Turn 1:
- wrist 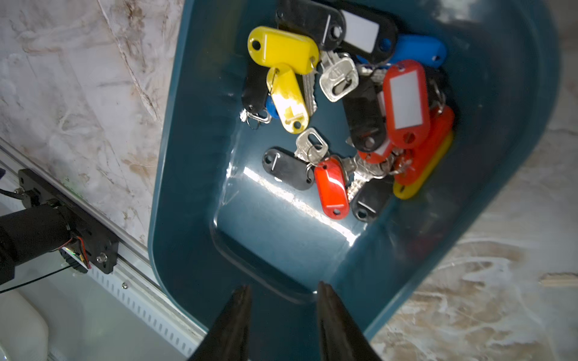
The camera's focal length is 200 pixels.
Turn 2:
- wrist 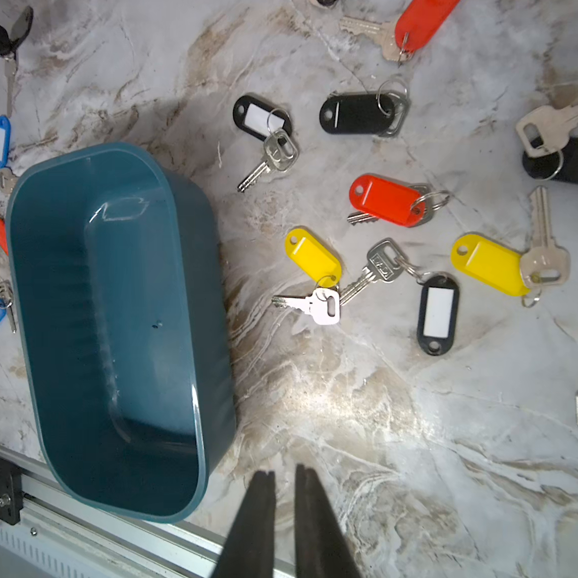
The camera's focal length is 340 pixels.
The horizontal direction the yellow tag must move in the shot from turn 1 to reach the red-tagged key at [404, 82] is right.
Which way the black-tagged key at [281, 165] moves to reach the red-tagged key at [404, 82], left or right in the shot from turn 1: right.
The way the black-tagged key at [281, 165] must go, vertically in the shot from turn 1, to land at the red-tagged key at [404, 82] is up.
